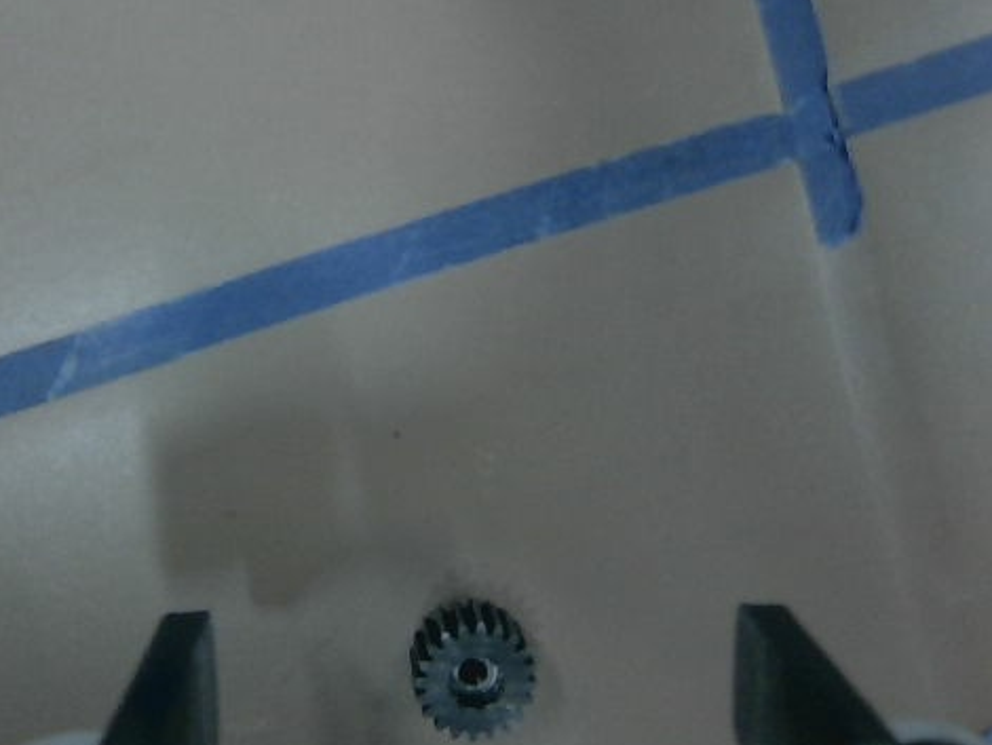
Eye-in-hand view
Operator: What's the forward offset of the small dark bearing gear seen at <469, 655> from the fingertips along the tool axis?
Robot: ~0.6 in
